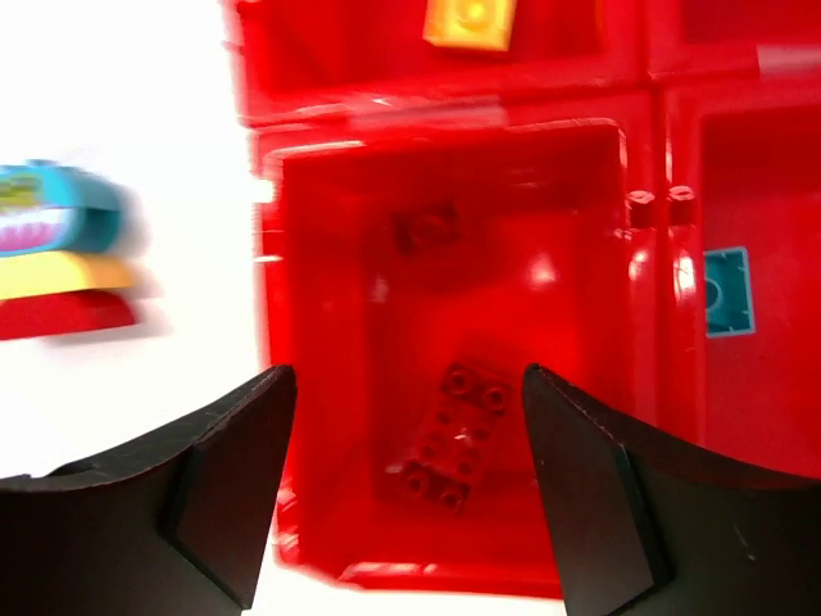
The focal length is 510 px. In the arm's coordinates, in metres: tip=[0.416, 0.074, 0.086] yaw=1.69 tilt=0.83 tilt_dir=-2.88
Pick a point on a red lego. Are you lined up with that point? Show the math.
Red lego: pixel (452, 435)
Spot straight below the gripper: (437, 346)
Error right in the image ≈ 0.007 m
Error up in the image ≈ -0.037 m
Image right, in the arm's axes = (cos(yaw), sin(yaw)) = (cos(1.69), sin(1.69)) = (-0.119, 0.993)
Image up, in the arm's axes = (-sin(yaw), cos(yaw)) = (-0.993, -0.119)
Move = error right × image right + error up × image up = 0.007 × (-0.119, 0.993) + (-0.037) × (-0.993, -0.119) = (0.036, 0.011) m
New position = tip + move = (0.416, 0.074) + (0.036, 0.011) = (0.452, 0.085) m
Length of the move = √(0.036² + 0.011²) = 0.038 m
Lined up (within 0.02 m)? 0.038 ≥ 0.02, so no
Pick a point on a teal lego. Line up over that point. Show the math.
Teal lego: pixel (727, 293)
Spot straight below the gripper: (437, 346)
Error right in the image ≈ 0.109 m
Error up in the image ≈ 0.022 m
Image right, in the arm's axes = (cos(yaw), sin(yaw)) = (cos(1.69), sin(1.69)) = (-0.119, 0.993)
Image up, in the arm's axes = (-sin(yaw), cos(yaw)) = (-0.993, -0.119)
Move = error right × image right + error up × image up = 0.109 × (-0.119, 0.993) + 0.022 × (-0.993, -0.119) = (-0.035, 0.106) m
New position = tip + move = (0.416, 0.074) + (-0.035, 0.106) = (0.381, 0.180) m
Length of the move = √((-0.035)² + 0.106²) = 0.112 m
Lined up before the move (within 0.02 m)? 0.112 ≥ 0.02, so no
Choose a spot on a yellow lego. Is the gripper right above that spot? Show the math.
Yellow lego: pixel (471, 19)
Spot straight below the gripper: (437, 346)
Error right in the image ≈ 0.016 m
Error up in the image ≈ 0.134 m
Image right, in the arm's axes = (cos(yaw), sin(yaw)) = (cos(1.69), sin(1.69)) = (-0.119, 0.993)
Image up, in the arm's axes = (-sin(yaw), cos(yaw)) = (-0.993, -0.119)
Move = error right × image right + error up × image up = 0.016 × (-0.119, 0.993) + 0.134 × (-0.993, -0.119) = (-0.135, 0.000) m
New position = tip + move = (0.416, 0.074) + (-0.135, 0.000) = (0.281, 0.074) m
Length of the move = √((-0.135)² + 0.000²) = 0.135 m
Lined up (within 0.02 m)? 0.135 ≥ 0.02, so no
